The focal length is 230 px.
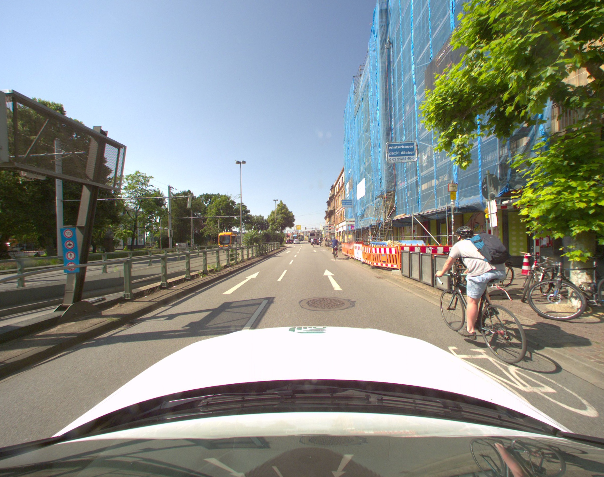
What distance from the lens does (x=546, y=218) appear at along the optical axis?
4375 mm

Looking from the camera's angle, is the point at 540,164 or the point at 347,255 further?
the point at 347,255

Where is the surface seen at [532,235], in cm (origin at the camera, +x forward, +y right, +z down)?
(476, 480, -6)

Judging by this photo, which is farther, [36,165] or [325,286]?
[325,286]

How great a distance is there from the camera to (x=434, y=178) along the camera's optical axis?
10.9 meters

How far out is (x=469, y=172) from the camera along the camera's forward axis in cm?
860

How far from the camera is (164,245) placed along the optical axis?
42.1 meters

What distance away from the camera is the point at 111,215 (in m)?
26.1

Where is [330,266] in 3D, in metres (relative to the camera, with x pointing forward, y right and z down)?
(13.32, 1.63, 1.61)

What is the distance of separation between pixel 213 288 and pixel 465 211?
10.3 meters

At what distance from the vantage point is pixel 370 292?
6734 millimetres

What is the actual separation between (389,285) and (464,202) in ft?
15.5

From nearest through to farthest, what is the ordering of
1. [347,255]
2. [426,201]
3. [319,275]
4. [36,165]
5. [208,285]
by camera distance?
[36,165] → [208,285] → [319,275] → [426,201] → [347,255]

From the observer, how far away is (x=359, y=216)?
26209mm

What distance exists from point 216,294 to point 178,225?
139ft

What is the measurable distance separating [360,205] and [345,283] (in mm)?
19318

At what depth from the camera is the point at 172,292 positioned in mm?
6912

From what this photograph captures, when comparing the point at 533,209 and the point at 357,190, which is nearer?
the point at 533,209

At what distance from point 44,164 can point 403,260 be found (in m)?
9.91

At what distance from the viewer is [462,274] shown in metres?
3.60

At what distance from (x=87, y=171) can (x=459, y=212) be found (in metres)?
12.5

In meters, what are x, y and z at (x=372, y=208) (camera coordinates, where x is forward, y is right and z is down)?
(21.43, 6.54, -2.73)

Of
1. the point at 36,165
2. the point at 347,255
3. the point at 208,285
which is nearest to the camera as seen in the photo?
the point at 36,165
